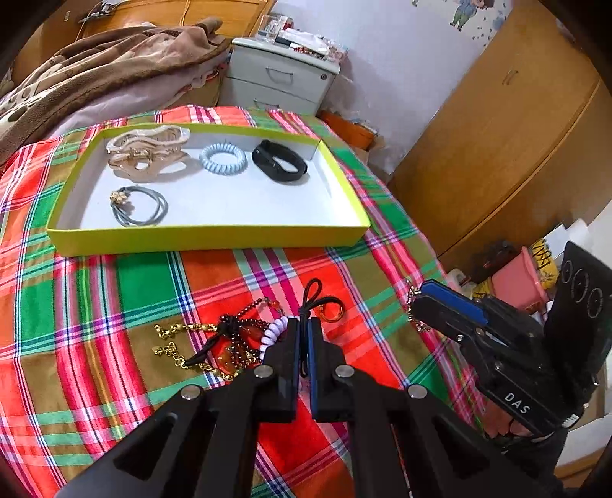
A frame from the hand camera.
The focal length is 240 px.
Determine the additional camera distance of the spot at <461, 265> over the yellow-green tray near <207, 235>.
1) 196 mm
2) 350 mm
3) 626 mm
3
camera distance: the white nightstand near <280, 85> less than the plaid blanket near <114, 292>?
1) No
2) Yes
1
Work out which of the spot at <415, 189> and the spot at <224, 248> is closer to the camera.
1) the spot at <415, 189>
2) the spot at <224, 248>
2
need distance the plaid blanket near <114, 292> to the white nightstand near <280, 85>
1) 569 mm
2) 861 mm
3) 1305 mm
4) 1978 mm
2
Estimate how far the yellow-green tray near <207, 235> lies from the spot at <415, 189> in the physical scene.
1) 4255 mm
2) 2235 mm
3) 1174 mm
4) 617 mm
3
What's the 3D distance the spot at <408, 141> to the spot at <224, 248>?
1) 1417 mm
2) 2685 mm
1
